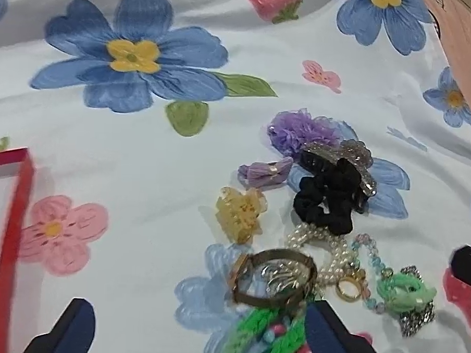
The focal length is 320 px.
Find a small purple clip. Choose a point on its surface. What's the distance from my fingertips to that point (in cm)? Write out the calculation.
Where the fingertips would meet: at (199, 302), depth ≈ 13.1 cm
Small purple clip: at (259, 176), depth ≈ 28.4 cm
Forward = object depth − fingertip depth = 28.4 − 13.1 = 15.3 cm
Right of the fingertips ≈ 5.4 cm
Down from the fingertips ≈ -7.3 cm
Straight-line distance = √(forward² + right² + down²) = √(15.3² + 5.4² + (-7.3)²) = 17.8 cm
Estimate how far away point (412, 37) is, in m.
0.462
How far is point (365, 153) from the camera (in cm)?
29.9
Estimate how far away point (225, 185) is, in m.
0.292
